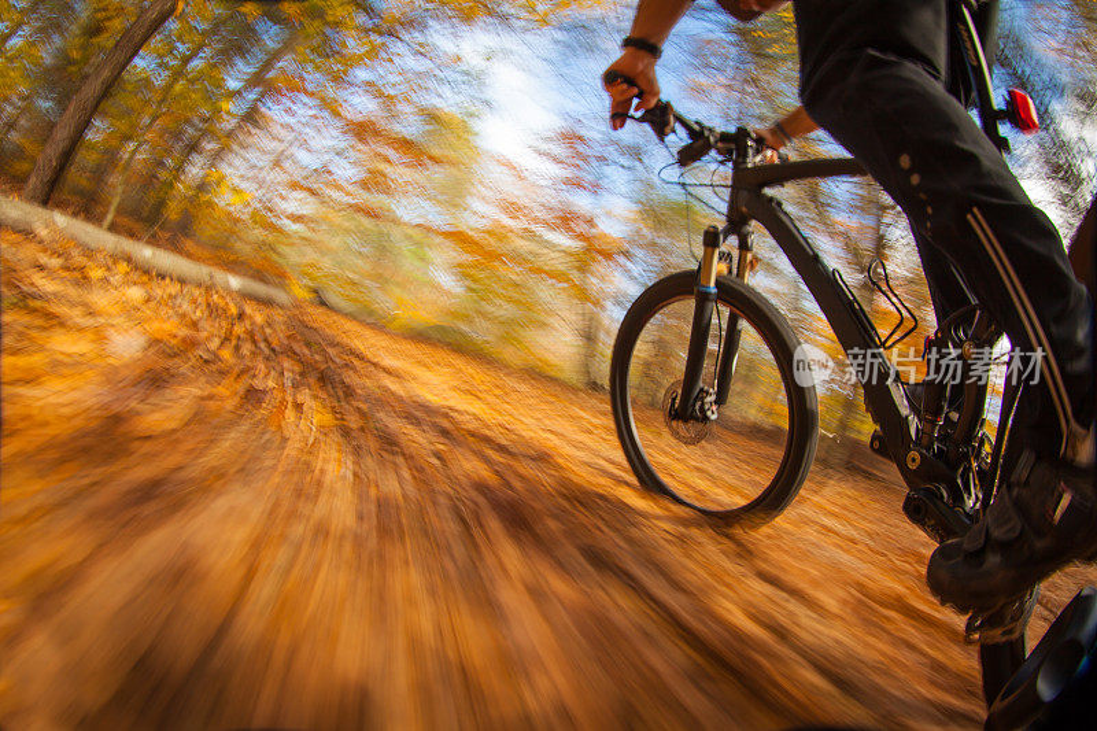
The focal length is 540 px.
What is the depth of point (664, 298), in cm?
145.0
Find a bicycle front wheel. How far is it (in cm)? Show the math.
Pixel: (731, 431)
Edge pixels: (657, 283), (769, 519)
Span in the image = √((769 - 657)² + (519 - 283)²) = 261 px
True span ≈ 70.0 cm
Depth = focal length · true span / span in the image = 540 · 70.0 / 261 = 144.8 cm
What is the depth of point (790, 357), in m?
1.22
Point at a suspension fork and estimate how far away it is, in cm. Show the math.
Pixel: (700, 322)
Edge pixels: (686, 418), (715, 226)
Span in the image = √((715 - 686)² + (418 - 226)²) = 194 px
True span ≈ 48.4 cm
Depth = focal length · true span / span in the image = 540 · 48.4 / 194 = 134.7 cm
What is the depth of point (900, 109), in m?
0.81
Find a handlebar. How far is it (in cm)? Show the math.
Pixel: (693, 129)
Edge pixels: (602, 81), (753, 158)
Span in the image = √((753 - 602)² + (158 - 81)²) = 169 px
True span ≈ 42.2 cm
Depth = focal length · true span / span in the image = 540 · 42.2 / 169 = 134.8 cm
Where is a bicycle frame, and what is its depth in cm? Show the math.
Pixel: (834, 303)
Edge pixels: (757, 166), (930, 482)
Span in the image = √((930 - 757)² + (482 - 166)²) = 360 px
True span ≈ 74.9 cm
Depth = focal length · true span / span in the image = 540 · 74.9 / 360 = 112.3 cm
